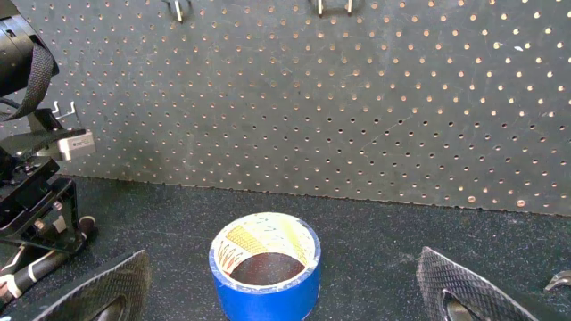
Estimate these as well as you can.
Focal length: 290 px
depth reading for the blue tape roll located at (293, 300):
0.22 meters
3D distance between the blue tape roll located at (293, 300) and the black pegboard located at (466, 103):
0.26 meters
